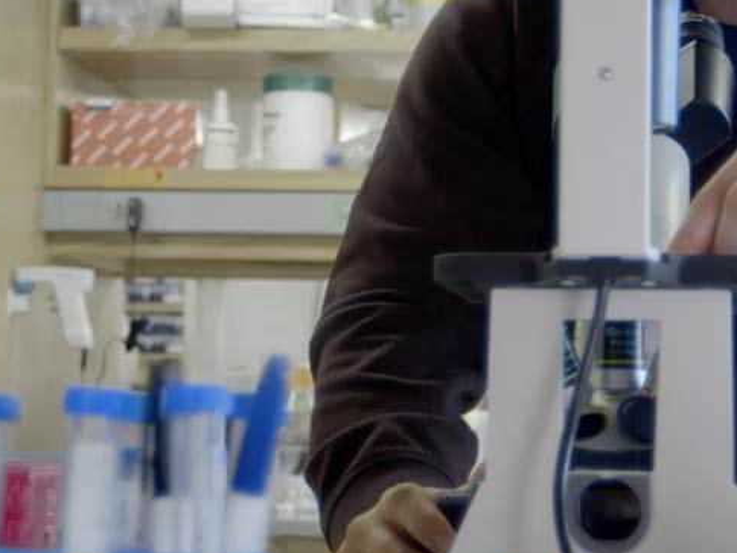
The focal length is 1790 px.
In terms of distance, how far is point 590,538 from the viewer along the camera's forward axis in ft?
3.02

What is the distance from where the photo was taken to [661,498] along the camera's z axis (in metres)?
0.91

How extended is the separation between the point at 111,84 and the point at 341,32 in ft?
1.83

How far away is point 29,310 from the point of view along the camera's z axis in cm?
307

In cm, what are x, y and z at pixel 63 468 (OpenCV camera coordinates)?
(-12, 8, 74)

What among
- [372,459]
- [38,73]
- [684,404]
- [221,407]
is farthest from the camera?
[38,73]

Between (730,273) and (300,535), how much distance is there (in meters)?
2.02

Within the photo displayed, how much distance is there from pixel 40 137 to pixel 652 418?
2.30 metres

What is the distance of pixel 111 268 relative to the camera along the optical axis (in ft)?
11.0

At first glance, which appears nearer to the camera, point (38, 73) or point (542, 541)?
point (542, 541)

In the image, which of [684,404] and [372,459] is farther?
[372,459]

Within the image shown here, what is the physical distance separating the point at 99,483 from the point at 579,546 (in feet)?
0.98

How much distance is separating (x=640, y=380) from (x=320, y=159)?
2.16 metres

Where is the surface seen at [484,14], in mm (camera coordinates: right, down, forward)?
(103, -232, 1583)

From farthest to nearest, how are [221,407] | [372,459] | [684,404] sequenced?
[372,459], [684,404], [221,407]

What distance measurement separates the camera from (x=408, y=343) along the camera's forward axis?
149 cm

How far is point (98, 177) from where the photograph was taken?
3.10 meters

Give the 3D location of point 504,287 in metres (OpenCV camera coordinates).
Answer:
(0.07, 0.01, 0.92)

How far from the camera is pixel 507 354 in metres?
0.92

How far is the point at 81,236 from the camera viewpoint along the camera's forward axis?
123 inches

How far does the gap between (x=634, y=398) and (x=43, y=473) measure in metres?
0.31

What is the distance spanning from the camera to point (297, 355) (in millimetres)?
3821
